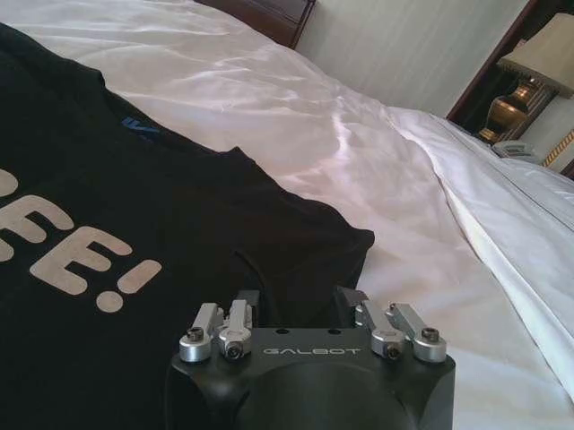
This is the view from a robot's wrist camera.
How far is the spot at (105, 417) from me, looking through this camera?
The camera is separated from the spot at (105, 417) by 15.2 cm.
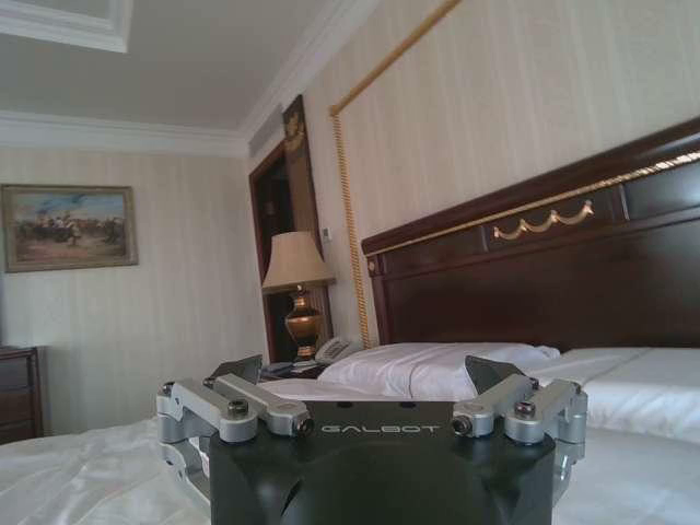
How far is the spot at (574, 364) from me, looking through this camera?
The camera is separated from the spot at (574, 364) by 94.7 cm.
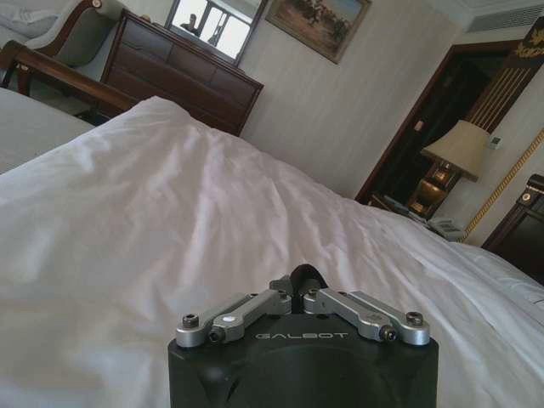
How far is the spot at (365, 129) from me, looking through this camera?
The camera is separated from the spot at (365, 129) by 349.5 cm.
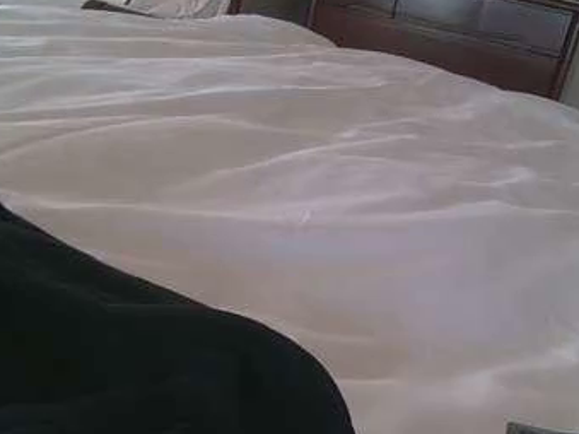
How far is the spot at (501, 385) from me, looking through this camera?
The camera is separated from the spot at (501, 385) by 28.1 cm.
